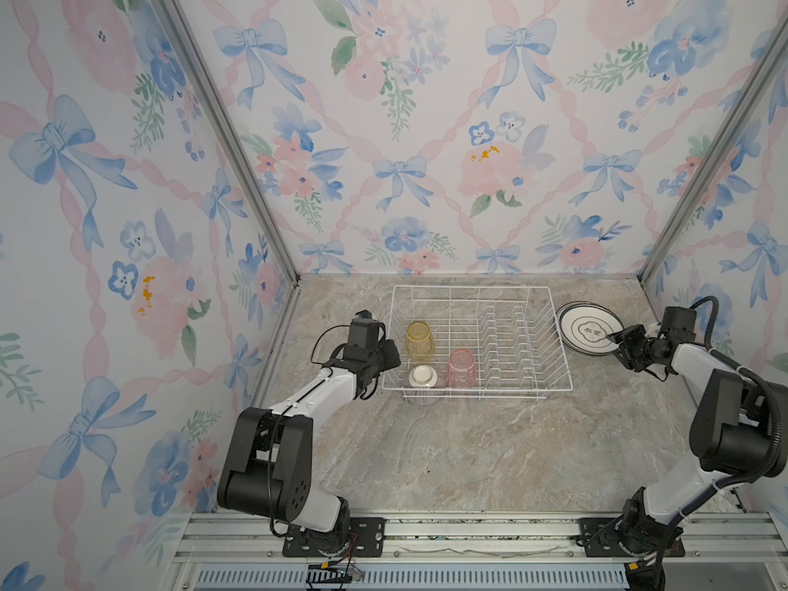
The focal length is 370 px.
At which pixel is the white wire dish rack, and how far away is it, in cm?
(464, 343), 106.3 cm
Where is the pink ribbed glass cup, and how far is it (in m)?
(462, 370), 0.876 m
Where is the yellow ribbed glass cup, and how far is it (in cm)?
(420, 345), 94.6 cm
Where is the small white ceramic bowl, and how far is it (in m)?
(420, 376), 0.909 m
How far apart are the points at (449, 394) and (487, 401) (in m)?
0.101
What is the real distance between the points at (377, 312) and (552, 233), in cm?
59.4
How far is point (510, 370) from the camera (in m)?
1.011
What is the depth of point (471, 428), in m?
0.907
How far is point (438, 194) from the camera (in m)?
1.041
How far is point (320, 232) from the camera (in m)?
1.133
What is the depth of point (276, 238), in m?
1.112
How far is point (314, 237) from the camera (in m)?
1.149
